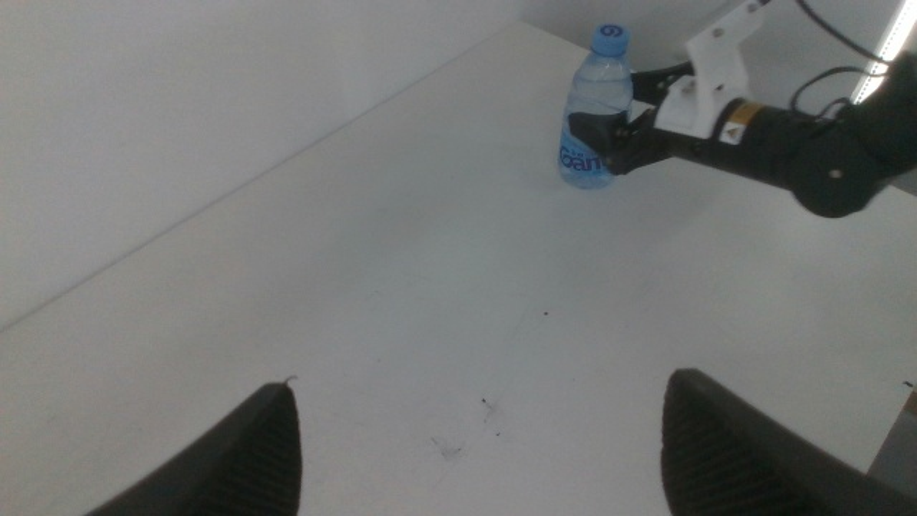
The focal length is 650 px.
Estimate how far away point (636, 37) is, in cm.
91.9
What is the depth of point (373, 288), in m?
0.600
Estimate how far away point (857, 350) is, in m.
0.543
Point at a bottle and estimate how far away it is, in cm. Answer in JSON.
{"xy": [599, 95], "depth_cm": 58.5}
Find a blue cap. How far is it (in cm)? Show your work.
Position in the image: (612, 36)
Edge pixels: (593, 36), (627, 44)
Size in the image = sqrt((627 - 593)^2 + (44 - 36)^2) = 35 px
Actual size: about 2.9 cm
Depth = focal length * actual size / size in the image = 650 * 2.9 / 35 = 53.9 cm
